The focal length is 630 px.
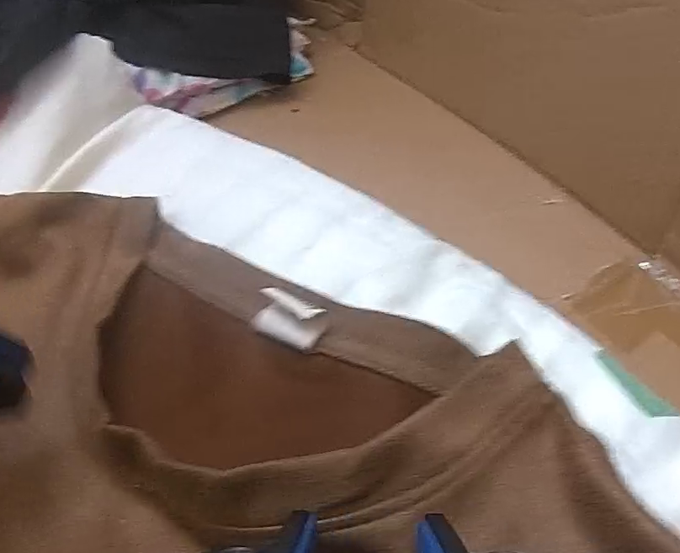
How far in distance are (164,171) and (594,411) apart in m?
0.231

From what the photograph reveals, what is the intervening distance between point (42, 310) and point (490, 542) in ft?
0.638

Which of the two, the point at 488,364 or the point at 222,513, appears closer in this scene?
the point at 222,513

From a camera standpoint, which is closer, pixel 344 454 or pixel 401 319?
pixel 344 454

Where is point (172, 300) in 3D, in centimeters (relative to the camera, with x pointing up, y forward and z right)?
(-0.8, 23.9, -6.5)

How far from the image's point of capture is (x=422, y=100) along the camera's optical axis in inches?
16.00

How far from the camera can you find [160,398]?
21.0 cm

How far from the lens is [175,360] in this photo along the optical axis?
0.219 m

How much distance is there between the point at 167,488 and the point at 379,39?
36.3cm

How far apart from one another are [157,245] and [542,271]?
0.568 ft

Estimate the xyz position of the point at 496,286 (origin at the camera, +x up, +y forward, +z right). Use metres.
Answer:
(-0.003, 0.248, 0.063)

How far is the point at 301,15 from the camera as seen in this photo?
1.632 ft

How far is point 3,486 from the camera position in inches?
7.36

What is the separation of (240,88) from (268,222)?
0.569 ft

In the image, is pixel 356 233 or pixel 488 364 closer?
pixel 488 364

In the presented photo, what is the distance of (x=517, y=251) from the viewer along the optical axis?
0.293m

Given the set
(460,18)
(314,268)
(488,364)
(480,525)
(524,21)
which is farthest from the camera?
(460,18)

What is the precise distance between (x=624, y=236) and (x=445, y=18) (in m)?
0.178

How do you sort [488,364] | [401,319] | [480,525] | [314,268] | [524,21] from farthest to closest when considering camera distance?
[524,21] > [314,268] > [401,319] > [488,364] > [480,525]

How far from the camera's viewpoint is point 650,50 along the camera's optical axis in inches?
9.78

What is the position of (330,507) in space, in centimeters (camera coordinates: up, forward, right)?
(-6.6, 17.2, -0.3)

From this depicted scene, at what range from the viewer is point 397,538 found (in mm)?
164

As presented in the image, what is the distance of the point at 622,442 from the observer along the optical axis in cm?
19.0
